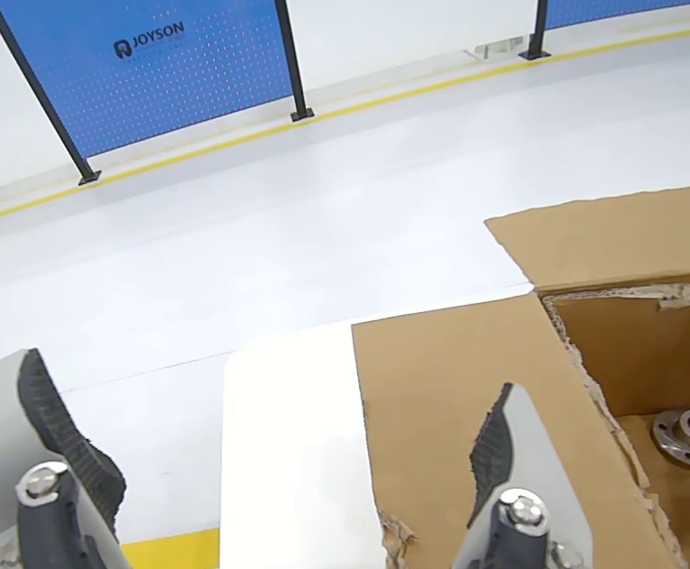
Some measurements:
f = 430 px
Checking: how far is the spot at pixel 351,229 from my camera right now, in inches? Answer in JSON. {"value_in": 74}
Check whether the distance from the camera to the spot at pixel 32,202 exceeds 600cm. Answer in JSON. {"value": false}
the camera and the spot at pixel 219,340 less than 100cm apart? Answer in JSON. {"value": false}
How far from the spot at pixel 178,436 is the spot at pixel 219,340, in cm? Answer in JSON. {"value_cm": 39}
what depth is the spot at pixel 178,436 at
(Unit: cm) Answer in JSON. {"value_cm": 119}
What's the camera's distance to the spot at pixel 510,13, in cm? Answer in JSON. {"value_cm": 286}
